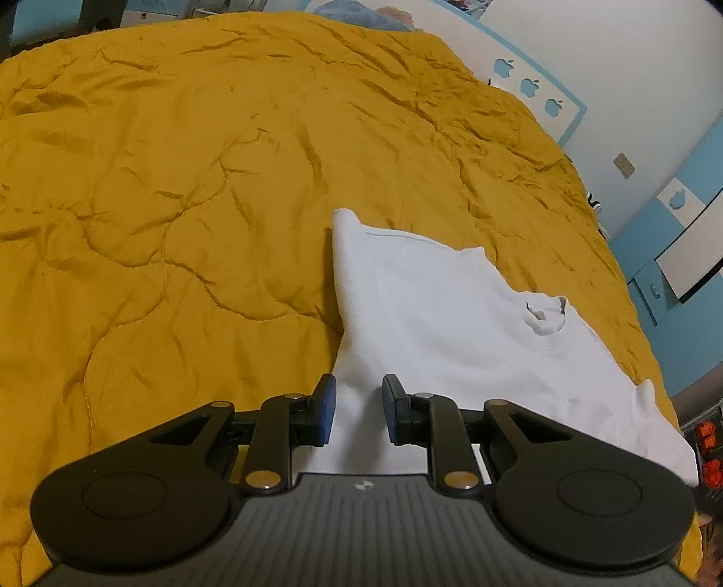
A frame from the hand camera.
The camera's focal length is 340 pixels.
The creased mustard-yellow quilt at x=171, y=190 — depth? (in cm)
The camera is 23.8cm from the creased mustard-yellow quilt at x=171, y=190.
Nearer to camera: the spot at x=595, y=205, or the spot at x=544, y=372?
Pretty sure it's the spot at x=544, y=372.
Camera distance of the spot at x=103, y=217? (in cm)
The depth is 18.8cm.
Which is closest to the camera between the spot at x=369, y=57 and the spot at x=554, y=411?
The spot at x=554, y=411.
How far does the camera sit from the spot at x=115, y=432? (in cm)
Maybe 11.9cm.
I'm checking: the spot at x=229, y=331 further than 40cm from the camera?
No
